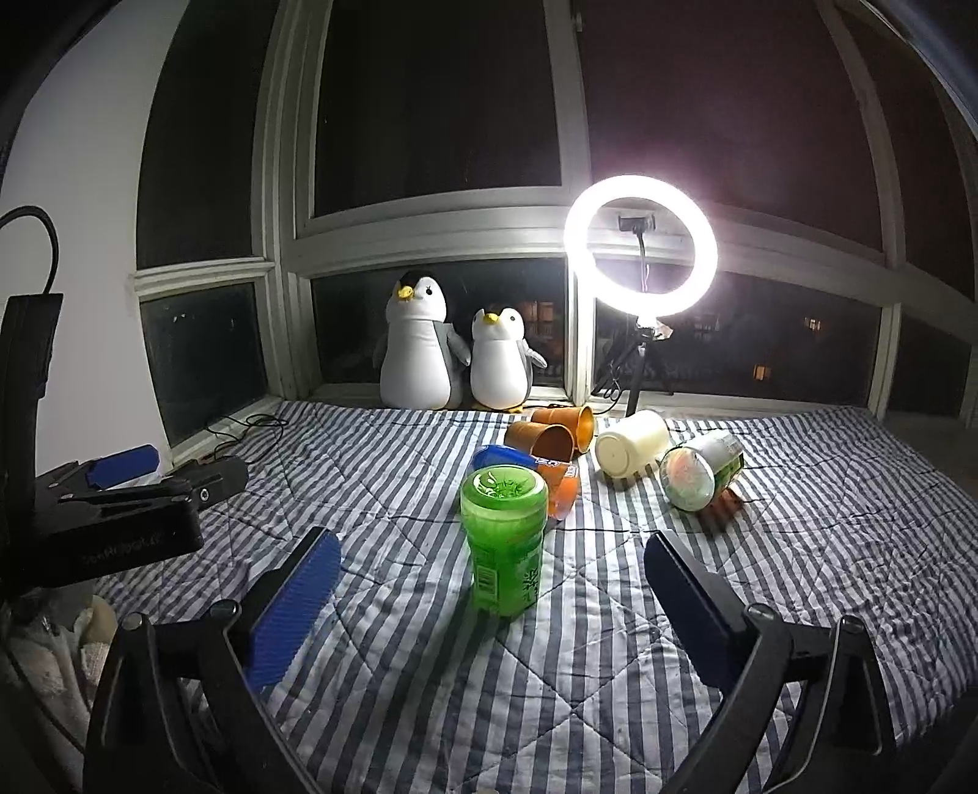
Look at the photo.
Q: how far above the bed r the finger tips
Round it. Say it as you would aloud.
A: Seven inches.
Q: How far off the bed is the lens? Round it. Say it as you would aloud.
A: Eleven inches.
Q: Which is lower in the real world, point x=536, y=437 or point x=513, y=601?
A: Point x=513, y=601.
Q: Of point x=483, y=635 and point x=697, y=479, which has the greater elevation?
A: Point x=697, y=479.
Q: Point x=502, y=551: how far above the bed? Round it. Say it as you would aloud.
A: Three inches.
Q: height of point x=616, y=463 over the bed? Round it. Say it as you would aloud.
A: One inch.
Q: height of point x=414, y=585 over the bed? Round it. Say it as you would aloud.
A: Zero inches.
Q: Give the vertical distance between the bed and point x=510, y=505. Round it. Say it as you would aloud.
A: Five inches.
